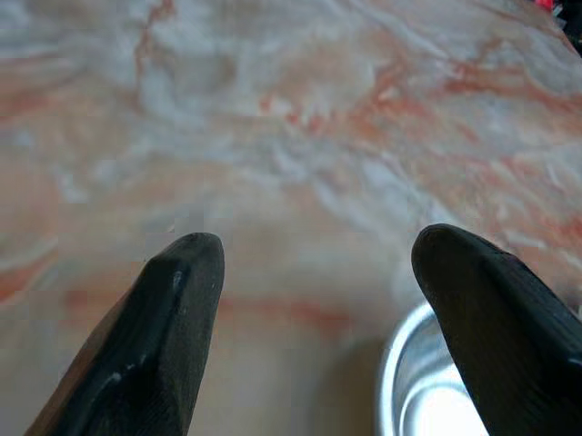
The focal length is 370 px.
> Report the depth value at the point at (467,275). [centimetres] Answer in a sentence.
The distance from the camera to the point at (467,275) is 7.7 cm.
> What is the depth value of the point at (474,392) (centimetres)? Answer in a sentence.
The estimated depth of the point at (474,392) from the camera is 7.5 cm.
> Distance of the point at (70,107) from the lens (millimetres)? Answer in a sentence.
The point at (70,107) appears at a camera distance of 229 mm.
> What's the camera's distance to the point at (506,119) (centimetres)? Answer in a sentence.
Measured from the camera, the point at (506,119) is 38.8 cm away.
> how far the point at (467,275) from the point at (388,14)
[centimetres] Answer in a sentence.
Going straight from the point at (467,275) to the point at (388,14) covers 47.8 cm.
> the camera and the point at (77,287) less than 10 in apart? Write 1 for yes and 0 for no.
1
